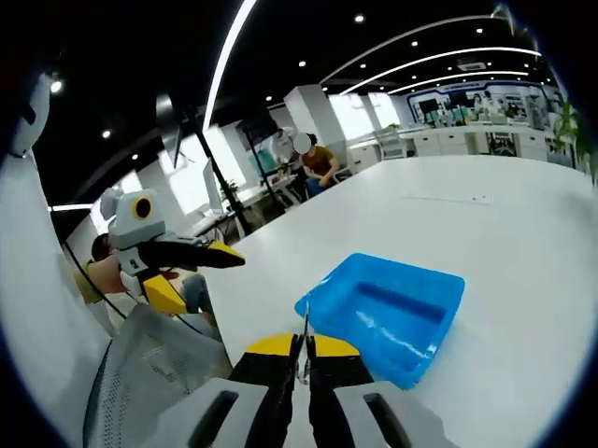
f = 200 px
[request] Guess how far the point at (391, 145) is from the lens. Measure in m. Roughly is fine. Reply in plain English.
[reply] The point at (391, 145) lies at roughly 2.47 m from the camera.
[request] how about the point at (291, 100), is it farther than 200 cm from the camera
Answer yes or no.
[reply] yes
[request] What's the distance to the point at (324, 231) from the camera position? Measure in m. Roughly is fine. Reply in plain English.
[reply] Seen from the camera, the point at (324, 231) lies at a depth of 0.52 m.
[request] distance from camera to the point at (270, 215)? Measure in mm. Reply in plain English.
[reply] The point at (270, 215) is at a depth of 2818 mm.
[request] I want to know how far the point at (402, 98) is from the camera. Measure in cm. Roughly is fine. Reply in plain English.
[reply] Along the camera's viewing axis, the point at (402, 98) is 515 cm out.
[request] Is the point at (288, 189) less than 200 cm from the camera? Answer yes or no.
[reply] no
